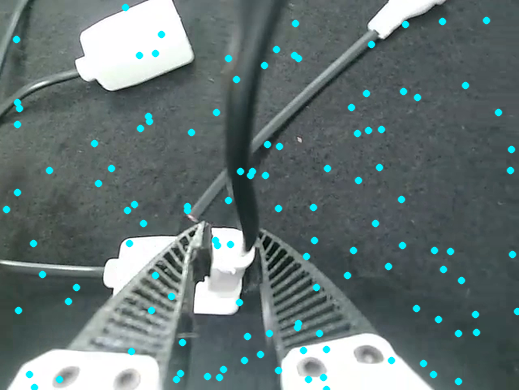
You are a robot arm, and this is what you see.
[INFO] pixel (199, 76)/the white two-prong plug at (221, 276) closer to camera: The white two-prong plug at (221, 276).
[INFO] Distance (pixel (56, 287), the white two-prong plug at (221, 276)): 3.6 inches.
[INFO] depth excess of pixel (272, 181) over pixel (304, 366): 3.6 inches.
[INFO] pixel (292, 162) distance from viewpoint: 6.6 inches.
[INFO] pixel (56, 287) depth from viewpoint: 6.5 inches.
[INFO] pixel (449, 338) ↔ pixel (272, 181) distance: 3.7 inches.
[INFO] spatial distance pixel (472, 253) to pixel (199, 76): 5.7 inches.
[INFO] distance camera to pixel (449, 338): 5.6 inches.
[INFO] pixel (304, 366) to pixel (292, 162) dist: 4.1 inches.
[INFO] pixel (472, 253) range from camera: 5.8 inches.
